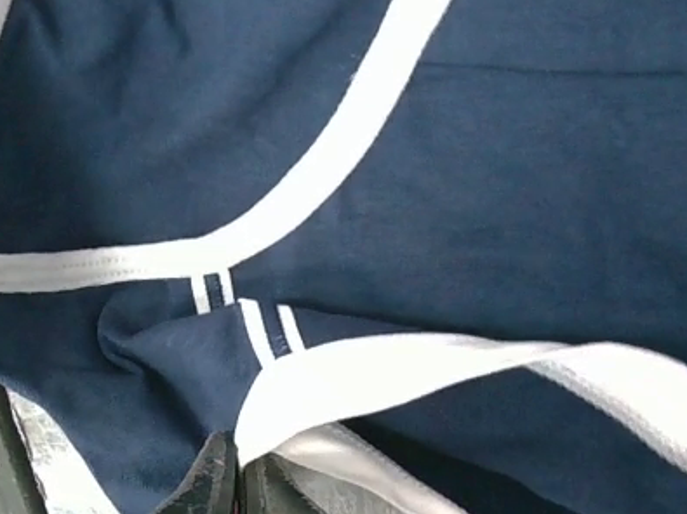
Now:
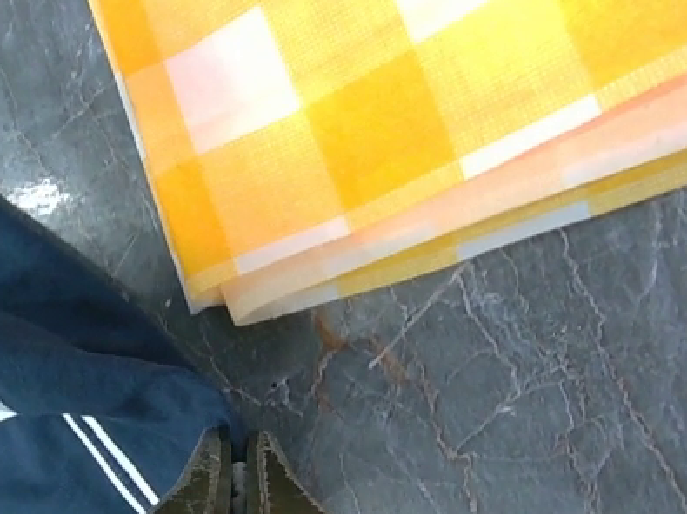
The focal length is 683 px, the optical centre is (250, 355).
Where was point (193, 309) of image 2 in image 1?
out of view
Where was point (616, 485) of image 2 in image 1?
out of view
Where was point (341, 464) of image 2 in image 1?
out of view
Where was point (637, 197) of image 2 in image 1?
out of view
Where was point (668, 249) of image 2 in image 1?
out of view
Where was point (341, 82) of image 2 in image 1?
out of view
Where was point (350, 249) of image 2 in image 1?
out of view
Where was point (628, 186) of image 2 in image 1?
out of view
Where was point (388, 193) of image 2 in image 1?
out of view
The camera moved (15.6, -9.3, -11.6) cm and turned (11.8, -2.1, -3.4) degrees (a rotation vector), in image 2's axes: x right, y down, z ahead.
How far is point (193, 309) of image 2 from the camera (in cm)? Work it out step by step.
In image 1: out of view, so can't triangulate
Depth ≈ 16.5 cm
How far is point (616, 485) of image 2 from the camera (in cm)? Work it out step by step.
In image 1: out of view, so can't triangulate
Depth ≈ 14.0 cm
